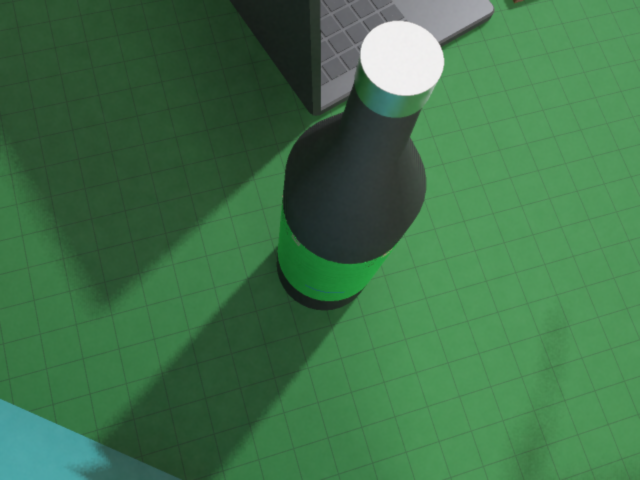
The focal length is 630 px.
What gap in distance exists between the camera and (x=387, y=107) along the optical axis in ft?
0.762

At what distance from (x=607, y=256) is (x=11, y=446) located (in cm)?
46.4

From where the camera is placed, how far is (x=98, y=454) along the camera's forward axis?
0.406 m

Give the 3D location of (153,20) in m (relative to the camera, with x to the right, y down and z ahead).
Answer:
(-0.148, -0.195, 0.564)

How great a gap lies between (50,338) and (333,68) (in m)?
0.319

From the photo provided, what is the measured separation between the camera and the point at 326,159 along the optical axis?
0.970ft

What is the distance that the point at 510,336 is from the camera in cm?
51.1

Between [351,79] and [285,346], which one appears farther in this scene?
[351,79]

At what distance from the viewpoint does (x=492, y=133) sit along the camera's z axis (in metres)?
0.562

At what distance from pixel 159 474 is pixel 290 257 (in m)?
0.178

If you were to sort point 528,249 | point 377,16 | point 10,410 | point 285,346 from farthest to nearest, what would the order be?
point 377,16
point 528,249
point 285,346
point 10,410

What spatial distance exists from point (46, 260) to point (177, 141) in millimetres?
141

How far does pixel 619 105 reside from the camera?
1.909ft

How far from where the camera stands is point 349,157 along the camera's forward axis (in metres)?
0.282

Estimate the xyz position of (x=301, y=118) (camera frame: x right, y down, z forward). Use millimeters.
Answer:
(-16, -105, 550)

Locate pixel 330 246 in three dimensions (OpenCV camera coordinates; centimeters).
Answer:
(0.6, 0.3, 33.4)

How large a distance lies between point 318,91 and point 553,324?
0.268 metres

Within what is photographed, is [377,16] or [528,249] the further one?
[377,16]

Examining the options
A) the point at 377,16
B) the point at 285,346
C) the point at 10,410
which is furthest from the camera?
the point at 377,16

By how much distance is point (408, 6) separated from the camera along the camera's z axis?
0.578 meters

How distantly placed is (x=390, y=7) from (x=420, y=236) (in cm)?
21.4

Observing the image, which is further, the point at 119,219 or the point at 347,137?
the point at 119,219

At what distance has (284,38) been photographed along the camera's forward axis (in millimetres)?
480
